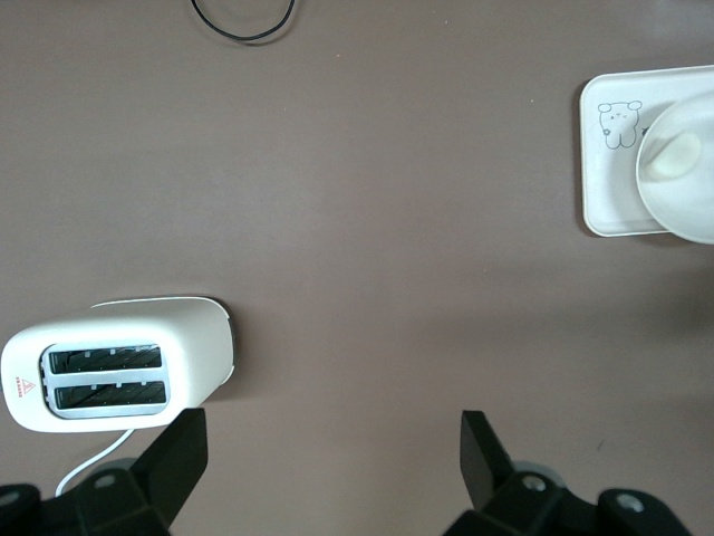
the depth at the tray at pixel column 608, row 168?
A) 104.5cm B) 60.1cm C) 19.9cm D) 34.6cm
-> B
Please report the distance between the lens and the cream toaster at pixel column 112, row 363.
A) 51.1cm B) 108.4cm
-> A
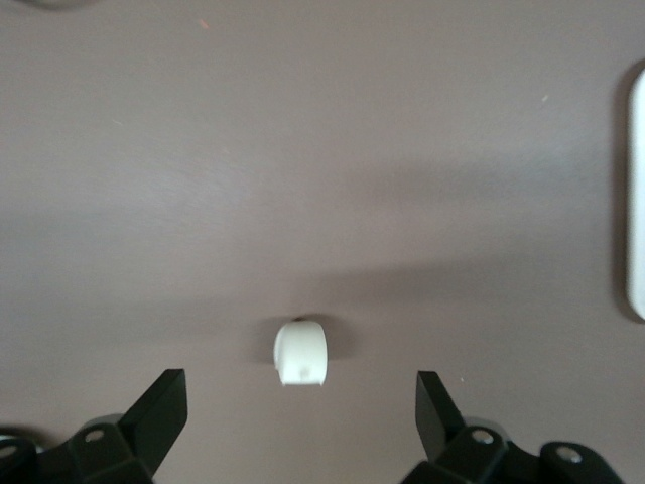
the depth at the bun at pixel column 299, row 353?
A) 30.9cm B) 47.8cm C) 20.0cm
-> A
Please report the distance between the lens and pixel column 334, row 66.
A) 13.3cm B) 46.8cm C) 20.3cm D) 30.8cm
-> D
